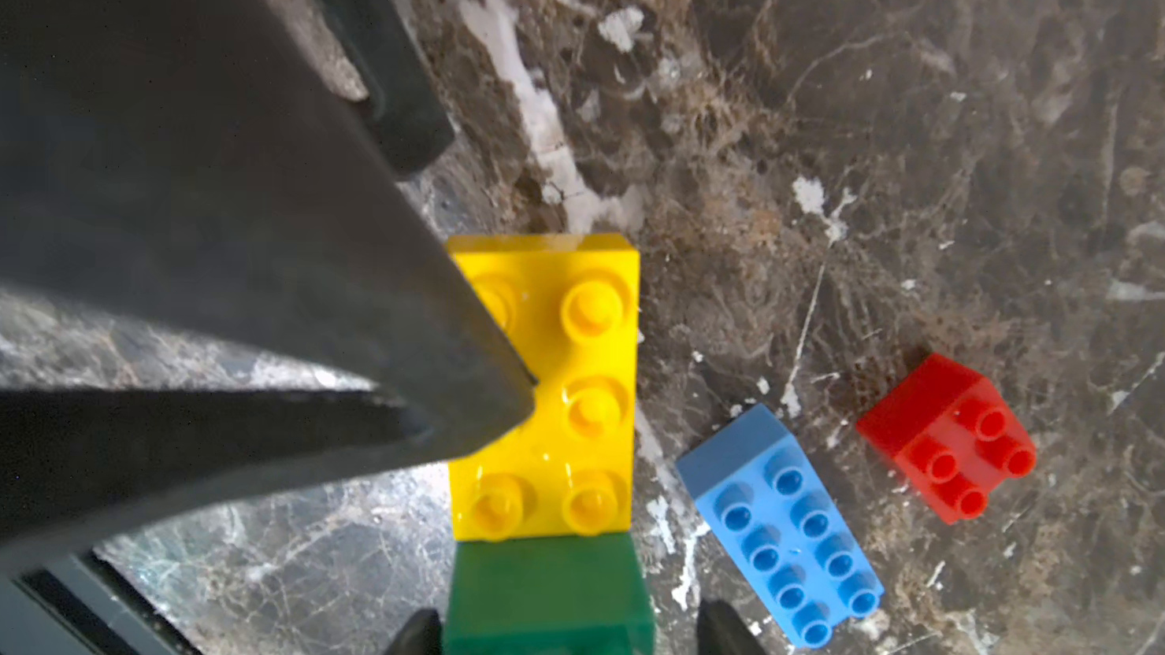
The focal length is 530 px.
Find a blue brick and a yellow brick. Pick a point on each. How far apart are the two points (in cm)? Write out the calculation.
Blue brick: at (760, 495), depth ≈ 14.5 cm
Yellow brick: at (555, 285), depth ≈ 8.1 cm
Gap in the image plane ≈ 7.2 cm
Depth gap = 14.5 - 8.1 = 6.4 cm
Total distance = √(gap in the image plane² + depth gap²) = √(7.2² + 6.4²) = 9.6 cm
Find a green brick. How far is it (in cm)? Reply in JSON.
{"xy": [550, 609], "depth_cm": 8.2}
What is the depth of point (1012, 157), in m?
0.145
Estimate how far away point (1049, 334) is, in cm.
16.3
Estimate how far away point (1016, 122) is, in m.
0.142
